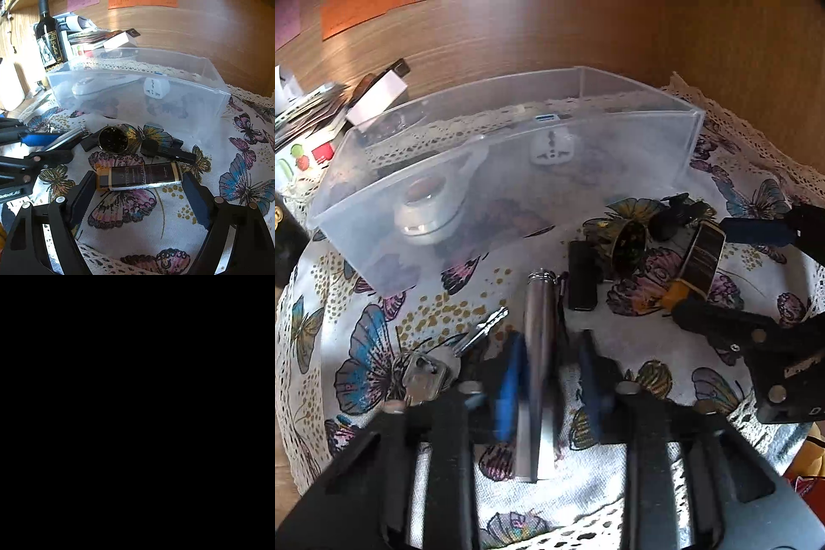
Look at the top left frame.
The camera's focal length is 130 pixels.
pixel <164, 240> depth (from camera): 0.081 metres
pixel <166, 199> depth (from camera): 0.108 metres
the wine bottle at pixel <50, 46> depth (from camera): 0.209 metres
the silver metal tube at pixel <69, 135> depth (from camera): 0.151 metres
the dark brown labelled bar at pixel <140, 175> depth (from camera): 0.111 metres
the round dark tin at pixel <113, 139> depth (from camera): 0.143 metres
